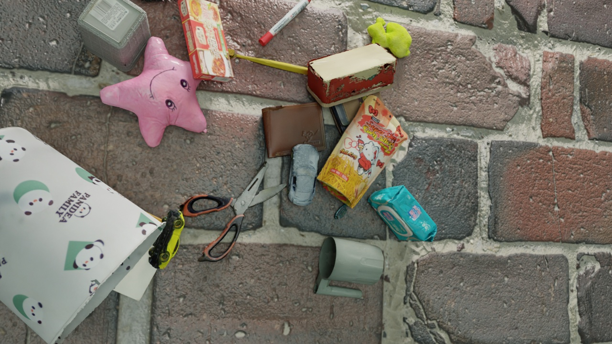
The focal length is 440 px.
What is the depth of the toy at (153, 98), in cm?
78.1
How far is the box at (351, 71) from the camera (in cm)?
86.8
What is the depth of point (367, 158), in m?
0.845
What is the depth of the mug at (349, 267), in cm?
86.4
